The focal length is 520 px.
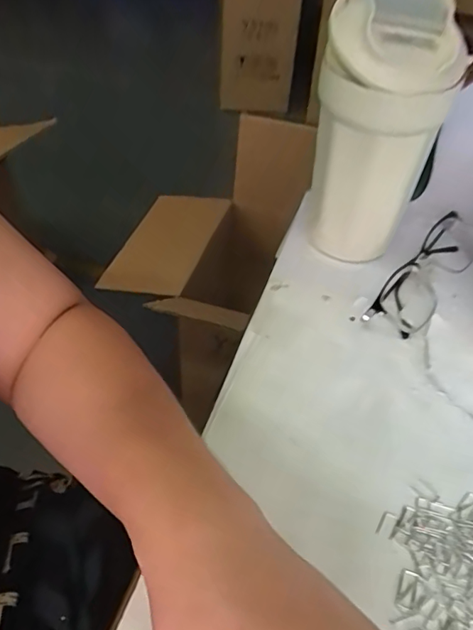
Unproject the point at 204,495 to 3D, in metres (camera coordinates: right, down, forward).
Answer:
(-0.013, 0.074, 0.205)

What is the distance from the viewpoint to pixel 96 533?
0.395m

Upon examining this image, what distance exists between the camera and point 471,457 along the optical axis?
309mm

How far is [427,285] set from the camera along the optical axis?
0.404 meters

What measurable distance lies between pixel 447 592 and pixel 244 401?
0.157 meters

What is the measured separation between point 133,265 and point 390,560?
89.3cm

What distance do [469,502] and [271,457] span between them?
0.116 m

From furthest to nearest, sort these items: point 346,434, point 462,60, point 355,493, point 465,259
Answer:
point 465,259
point 462,60
point 346,434
point 355,493

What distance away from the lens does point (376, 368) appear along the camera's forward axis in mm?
362

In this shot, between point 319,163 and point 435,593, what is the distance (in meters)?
0.306

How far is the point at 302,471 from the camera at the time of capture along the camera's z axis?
0.297 metres

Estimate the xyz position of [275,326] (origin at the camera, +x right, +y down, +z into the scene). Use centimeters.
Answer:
(2.9, 1.1, 38.5)

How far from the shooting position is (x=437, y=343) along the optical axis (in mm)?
374

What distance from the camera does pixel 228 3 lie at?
6.767ft

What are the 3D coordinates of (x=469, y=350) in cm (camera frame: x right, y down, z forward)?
(16.3, 2.7, 36.8)

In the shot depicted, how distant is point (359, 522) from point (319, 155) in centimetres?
26.8

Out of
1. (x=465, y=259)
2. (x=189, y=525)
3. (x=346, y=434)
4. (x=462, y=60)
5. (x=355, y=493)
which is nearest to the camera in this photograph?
(x=189, y=525)

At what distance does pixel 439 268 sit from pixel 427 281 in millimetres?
28

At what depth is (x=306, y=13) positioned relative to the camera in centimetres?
177.0

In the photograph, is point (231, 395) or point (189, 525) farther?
point (231, 395)

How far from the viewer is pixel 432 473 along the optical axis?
0.983 ft

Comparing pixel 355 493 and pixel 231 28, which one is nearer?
pixel 355 493

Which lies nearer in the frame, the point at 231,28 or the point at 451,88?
the point at 451,88
